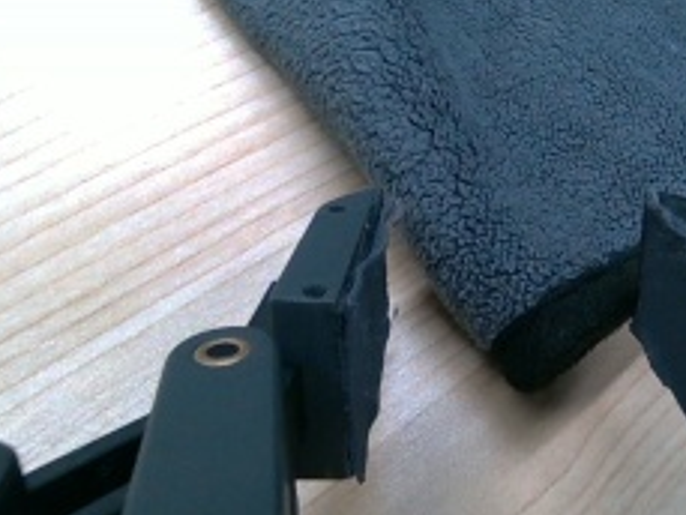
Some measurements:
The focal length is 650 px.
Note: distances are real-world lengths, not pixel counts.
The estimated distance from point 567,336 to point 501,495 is 29mm.
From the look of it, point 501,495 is 104mm from the camera.
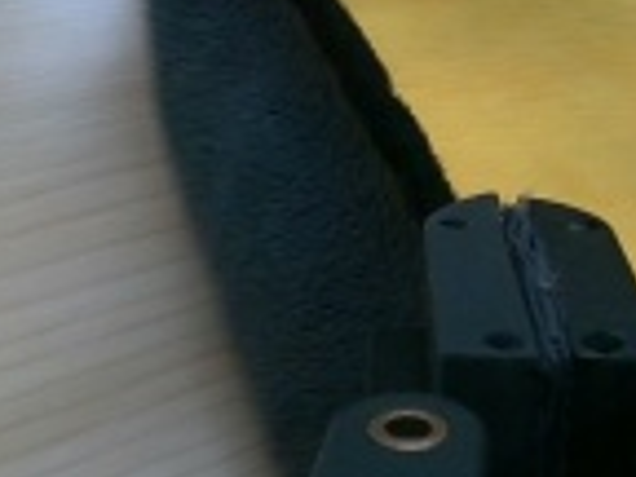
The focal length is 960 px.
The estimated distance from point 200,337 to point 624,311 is 104mm.
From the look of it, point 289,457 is 163mm from the camera.
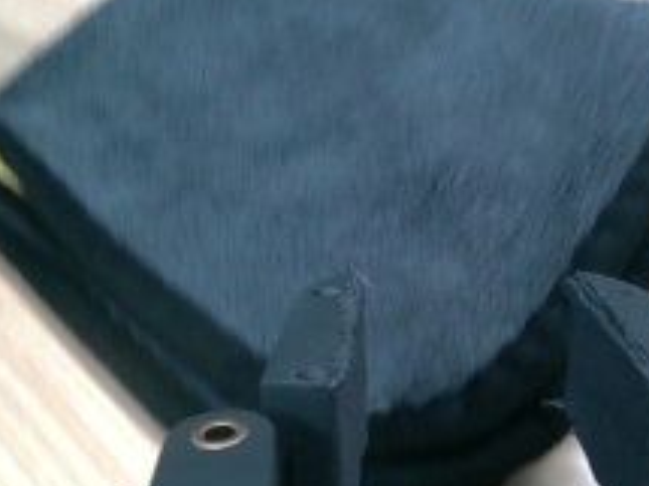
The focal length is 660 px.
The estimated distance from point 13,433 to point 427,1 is 154mm.
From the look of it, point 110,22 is 223mm from the camera.
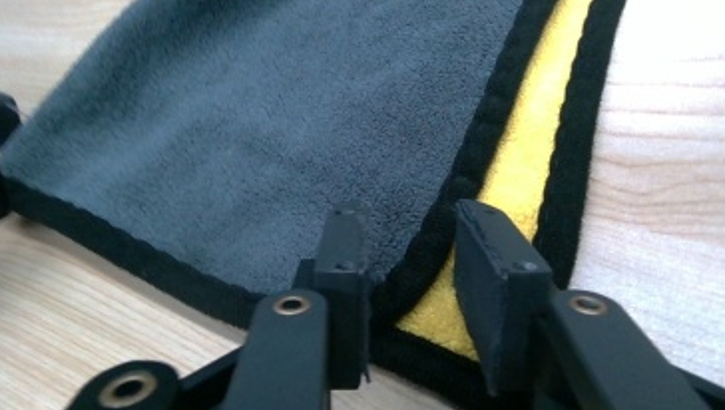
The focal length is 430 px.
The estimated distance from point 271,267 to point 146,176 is 75mm.
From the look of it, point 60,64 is 233mm from the camera.
